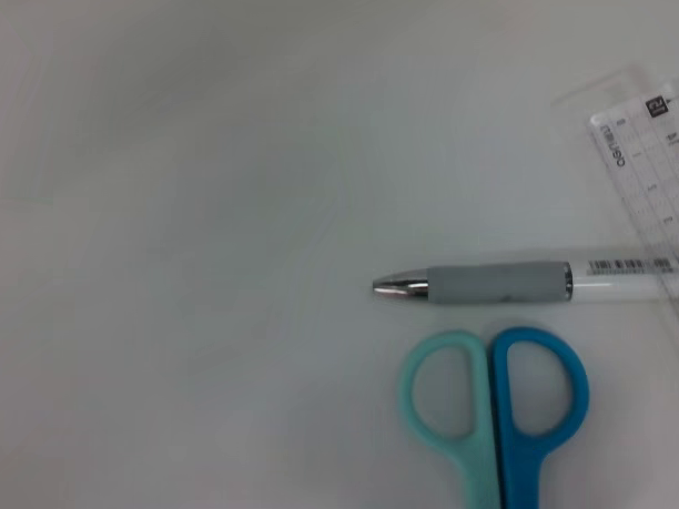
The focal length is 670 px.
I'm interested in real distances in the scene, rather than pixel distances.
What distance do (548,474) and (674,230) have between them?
0.256 ft

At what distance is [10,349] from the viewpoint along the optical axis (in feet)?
0.692

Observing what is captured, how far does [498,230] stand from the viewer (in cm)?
20.1

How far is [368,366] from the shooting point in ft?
0.650

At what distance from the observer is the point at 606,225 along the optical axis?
7.77 inches

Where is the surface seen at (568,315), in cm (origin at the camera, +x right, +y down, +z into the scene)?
(6.6, 1.8, 19.4)

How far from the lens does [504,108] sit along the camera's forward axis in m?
0.207

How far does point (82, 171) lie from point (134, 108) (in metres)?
0.026

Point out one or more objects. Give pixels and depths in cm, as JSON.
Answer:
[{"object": "pen", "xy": [498, 283], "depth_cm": 19.1}]

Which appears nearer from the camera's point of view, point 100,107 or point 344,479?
point 344,479

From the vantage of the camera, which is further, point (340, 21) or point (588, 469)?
point (340, 21)

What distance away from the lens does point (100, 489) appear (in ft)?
0.658

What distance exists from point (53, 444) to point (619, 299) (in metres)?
0.170

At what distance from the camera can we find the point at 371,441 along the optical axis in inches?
7.66

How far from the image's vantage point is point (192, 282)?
20.8 cm

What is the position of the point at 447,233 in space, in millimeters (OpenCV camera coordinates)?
(33, -6, 202)

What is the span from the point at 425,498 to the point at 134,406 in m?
0.090
